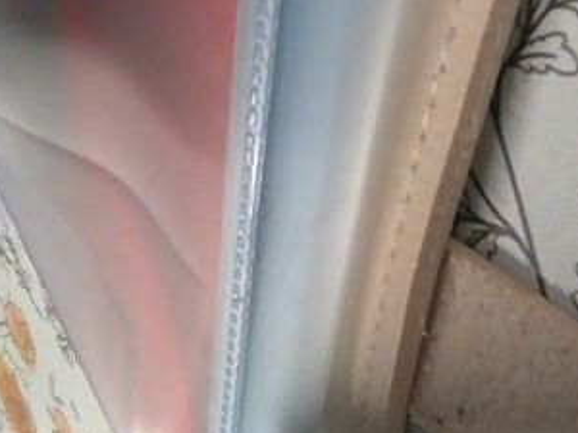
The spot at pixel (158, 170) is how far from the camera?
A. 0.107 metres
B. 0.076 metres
A.

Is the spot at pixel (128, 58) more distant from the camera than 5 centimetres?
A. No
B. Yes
B.

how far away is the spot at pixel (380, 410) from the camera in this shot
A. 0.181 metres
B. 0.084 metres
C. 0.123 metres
B.

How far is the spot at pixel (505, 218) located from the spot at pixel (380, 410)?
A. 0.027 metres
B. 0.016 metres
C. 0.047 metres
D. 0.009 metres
A.

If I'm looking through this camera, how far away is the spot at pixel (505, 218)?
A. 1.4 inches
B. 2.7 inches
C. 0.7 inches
B.

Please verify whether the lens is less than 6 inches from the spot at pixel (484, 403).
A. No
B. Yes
B.

